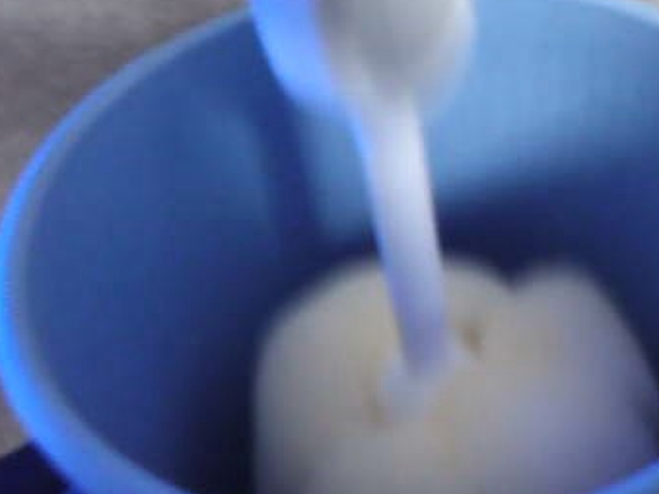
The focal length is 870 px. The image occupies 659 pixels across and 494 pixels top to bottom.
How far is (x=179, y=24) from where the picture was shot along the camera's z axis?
0.617 feet

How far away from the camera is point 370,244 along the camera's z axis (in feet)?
0.445

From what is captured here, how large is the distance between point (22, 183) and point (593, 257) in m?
0.075

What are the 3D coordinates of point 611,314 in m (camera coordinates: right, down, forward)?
(0.039, 0.010, 0.120)

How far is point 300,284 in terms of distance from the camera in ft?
0.434

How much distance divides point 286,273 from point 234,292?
0.035 feet

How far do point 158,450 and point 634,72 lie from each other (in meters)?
0.072

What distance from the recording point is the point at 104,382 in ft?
0.308

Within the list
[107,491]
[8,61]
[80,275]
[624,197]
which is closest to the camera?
[107,491]

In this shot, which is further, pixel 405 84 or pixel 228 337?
pixel 228 337

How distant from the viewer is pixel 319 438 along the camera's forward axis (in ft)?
0.367

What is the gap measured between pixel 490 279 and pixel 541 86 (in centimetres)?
3.1

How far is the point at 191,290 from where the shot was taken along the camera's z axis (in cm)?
11.3

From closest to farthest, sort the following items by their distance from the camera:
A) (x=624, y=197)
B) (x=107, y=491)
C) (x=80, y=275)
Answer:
1. (x=107, y=491)
2. (x=80, y=275)
3. (x=624, y=197)

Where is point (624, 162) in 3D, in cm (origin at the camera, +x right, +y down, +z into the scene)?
(3.8, -1.1, 10.9)

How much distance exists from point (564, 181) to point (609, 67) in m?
0.020

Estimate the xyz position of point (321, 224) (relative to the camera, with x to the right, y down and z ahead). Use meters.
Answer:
(-0.001, -0.003, 0.130)

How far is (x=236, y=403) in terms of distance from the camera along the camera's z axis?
12.8 cm

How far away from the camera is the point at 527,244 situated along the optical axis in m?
0.128

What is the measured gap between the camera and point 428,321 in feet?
0.372

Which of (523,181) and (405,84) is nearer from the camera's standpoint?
(405,84)

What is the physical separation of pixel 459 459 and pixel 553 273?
36mm
